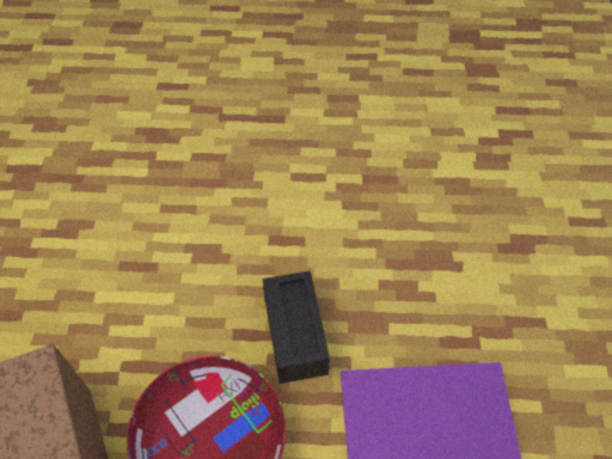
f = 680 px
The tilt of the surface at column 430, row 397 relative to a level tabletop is 0 degrees.
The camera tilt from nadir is 32 degrees.
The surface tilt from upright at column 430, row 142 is 90 degrees.
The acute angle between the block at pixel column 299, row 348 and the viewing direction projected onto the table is 11 degrees.
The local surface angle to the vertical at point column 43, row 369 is 90 degrees.
